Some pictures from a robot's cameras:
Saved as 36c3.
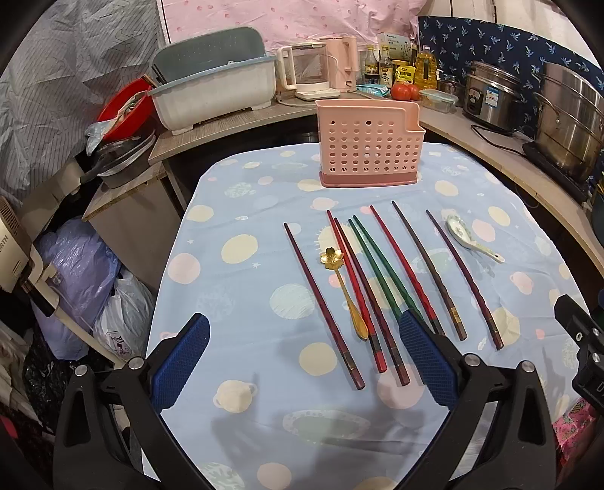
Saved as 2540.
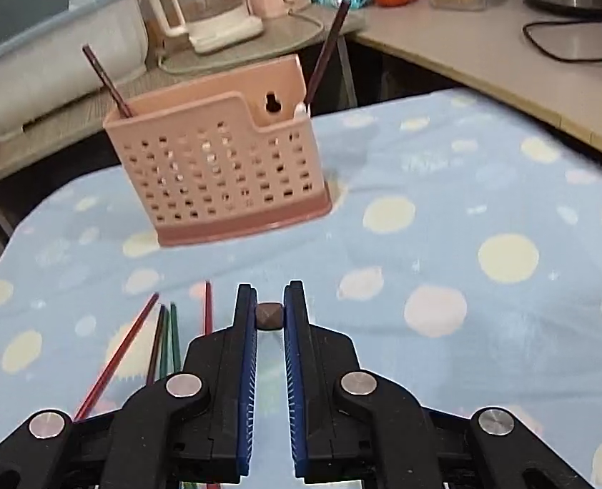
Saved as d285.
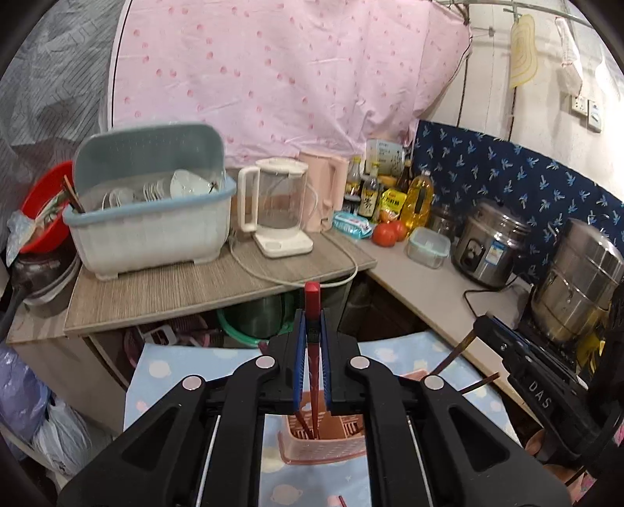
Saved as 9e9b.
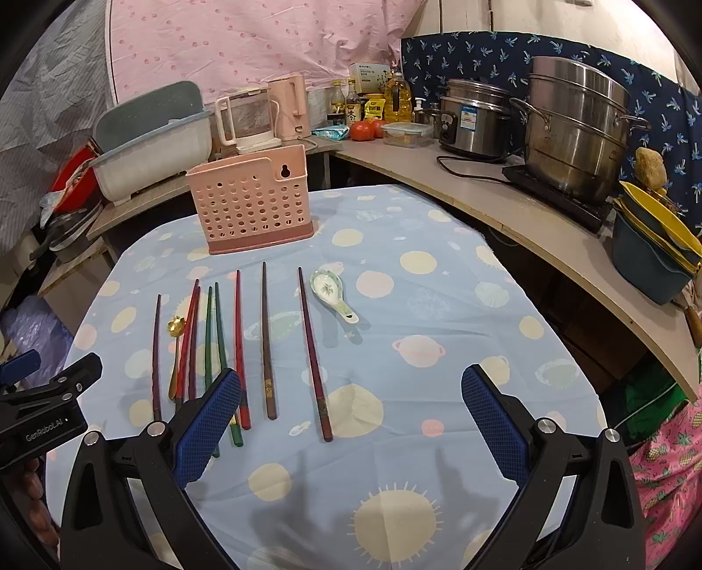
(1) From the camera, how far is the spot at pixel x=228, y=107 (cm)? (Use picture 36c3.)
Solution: 59.8cm.
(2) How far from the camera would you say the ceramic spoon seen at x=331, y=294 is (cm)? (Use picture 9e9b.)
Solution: 32.7cm.
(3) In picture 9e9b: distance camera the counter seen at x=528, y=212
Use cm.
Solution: 44.9cm.
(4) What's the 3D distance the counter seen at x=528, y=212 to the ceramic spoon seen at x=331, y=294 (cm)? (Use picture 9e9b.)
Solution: 43.1cm.
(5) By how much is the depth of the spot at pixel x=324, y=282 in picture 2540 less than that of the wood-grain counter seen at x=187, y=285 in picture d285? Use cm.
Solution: 9.0cm.
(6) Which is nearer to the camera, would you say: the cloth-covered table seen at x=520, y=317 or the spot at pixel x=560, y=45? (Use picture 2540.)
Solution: The cloth-covered table seen at x=520, y=317.
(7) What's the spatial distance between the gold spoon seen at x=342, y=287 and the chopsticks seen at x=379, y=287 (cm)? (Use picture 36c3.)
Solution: 4.3cm.
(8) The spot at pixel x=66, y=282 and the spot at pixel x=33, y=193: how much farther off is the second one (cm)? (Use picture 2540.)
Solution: 28.3cm.
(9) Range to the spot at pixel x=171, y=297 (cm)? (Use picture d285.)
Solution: 41.6cm.
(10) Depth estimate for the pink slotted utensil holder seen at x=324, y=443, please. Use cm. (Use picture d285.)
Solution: 18.2cm.
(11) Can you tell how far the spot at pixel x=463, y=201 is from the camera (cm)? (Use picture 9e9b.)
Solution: 46.7cm.
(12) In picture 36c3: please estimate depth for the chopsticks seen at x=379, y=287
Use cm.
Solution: 25.0cm.
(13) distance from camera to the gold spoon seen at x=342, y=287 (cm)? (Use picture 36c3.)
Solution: 25.5cm.
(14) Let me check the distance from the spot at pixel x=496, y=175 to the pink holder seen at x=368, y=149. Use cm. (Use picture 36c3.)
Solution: 39.9cm.
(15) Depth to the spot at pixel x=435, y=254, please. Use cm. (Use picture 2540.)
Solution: 35.9cm.
